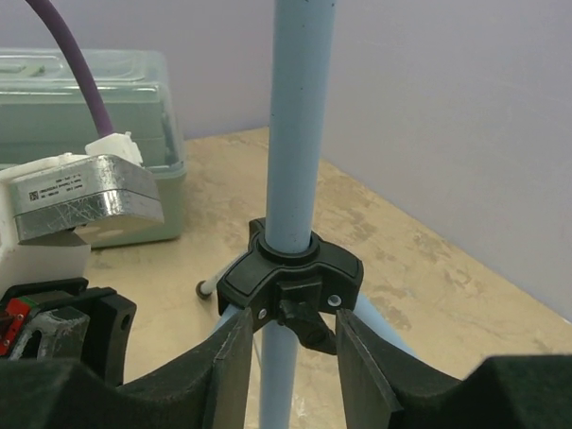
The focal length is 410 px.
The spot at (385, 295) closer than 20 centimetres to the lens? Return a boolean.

false

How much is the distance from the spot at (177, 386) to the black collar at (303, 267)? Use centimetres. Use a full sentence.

A string stretched from the spot at (177, 386) to the black collar at (303, 267) would measure 9.7 centimetres.

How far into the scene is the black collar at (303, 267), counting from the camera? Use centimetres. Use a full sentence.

The camera is separated from the black collar at (303, 267) by 16.4 centimetres.

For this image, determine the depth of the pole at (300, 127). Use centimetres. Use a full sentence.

The pole at (300, 127) appears at a camera distance of 13.8 centimetres.

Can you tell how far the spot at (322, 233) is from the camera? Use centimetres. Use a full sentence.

From where the picture was taken, the spot at (322, 233) is about 61.1 centimetres away.

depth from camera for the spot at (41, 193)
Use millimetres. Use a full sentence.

From the viewpoint of this photo, the spot at (41, 193) is 147 millimetres away.

